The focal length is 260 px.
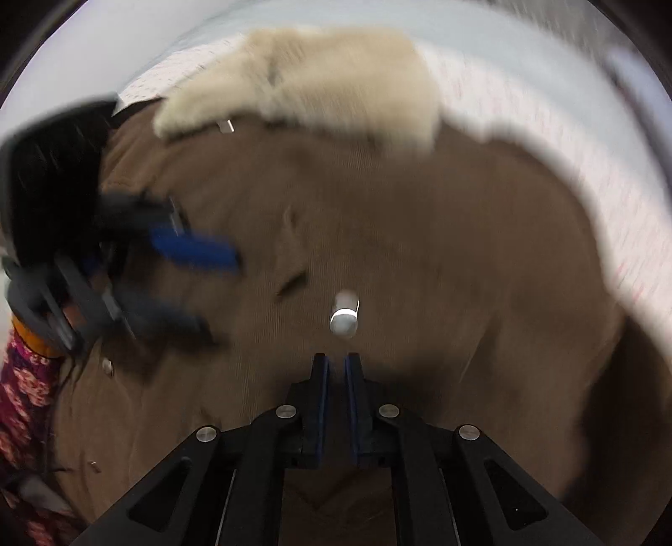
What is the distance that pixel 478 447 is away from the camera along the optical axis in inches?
2.17

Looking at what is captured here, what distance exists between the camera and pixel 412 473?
0.163 feet

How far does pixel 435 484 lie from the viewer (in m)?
0.05

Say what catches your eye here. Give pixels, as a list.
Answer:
- white bed sheet (566,139)
- snap button (345,321)

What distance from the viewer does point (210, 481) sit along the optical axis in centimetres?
4.7

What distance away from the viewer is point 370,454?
0.07 m

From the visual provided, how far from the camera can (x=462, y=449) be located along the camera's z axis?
5.5 cm

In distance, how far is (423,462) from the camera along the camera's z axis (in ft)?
0.17
